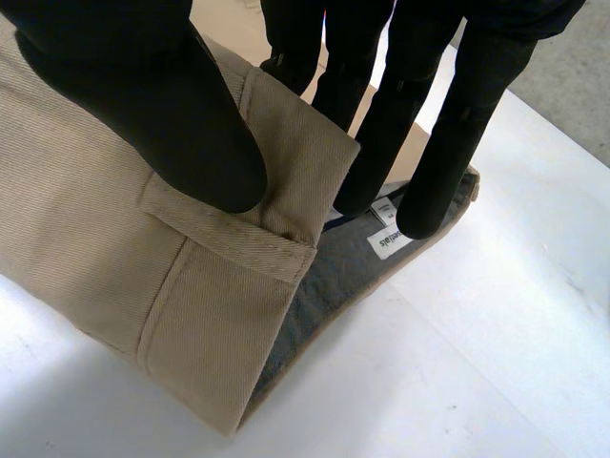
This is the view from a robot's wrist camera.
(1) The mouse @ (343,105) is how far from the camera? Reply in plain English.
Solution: I don't see a mouse.
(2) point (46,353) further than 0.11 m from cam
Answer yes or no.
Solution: yes
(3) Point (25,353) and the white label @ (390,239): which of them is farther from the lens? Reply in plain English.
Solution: Comparing the white label @ (390,239) and point (25,353), the more distant object is the white label @ (390,239).
